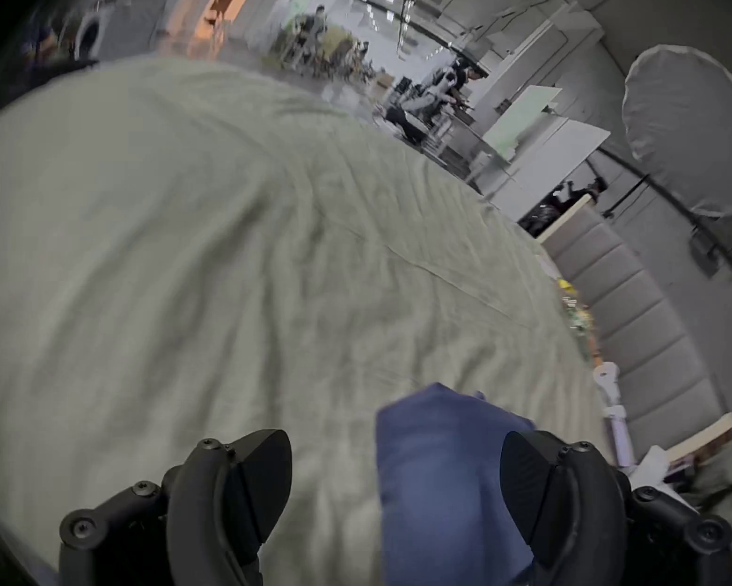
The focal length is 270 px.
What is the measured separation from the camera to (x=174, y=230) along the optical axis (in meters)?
0.19

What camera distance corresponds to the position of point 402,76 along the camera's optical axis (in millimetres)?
5149

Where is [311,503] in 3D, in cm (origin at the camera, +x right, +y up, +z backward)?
(-3.6, -12.3, -12.4)

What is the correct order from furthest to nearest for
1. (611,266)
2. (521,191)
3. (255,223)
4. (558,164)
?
(521,191), (558,164), (611,266), (255,223)

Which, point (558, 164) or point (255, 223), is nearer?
point (255, 223)

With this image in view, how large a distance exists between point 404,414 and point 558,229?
1346 millimetres

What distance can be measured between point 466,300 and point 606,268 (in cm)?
92.6

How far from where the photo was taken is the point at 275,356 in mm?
175

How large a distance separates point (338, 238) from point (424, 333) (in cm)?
14.1

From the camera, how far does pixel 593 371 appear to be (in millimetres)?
566

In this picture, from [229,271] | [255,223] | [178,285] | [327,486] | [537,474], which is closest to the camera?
[537,474]

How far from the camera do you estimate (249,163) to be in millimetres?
301

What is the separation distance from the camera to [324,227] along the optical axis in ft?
0.96

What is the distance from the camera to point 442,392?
216mm

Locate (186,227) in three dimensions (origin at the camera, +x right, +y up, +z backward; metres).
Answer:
(-0.157, 0.059, -0.197)

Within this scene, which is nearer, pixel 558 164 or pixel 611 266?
pixel 611 266

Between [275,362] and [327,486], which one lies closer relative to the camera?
[327,486]

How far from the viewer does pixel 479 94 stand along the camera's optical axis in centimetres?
421.5

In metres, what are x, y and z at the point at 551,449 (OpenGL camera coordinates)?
(0.062, -0.053, -0.065)

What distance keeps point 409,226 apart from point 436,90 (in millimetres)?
3871

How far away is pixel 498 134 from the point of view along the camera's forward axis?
11.064ft

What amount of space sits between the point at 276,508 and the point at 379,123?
143.09 inches

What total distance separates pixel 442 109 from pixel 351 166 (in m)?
3.99
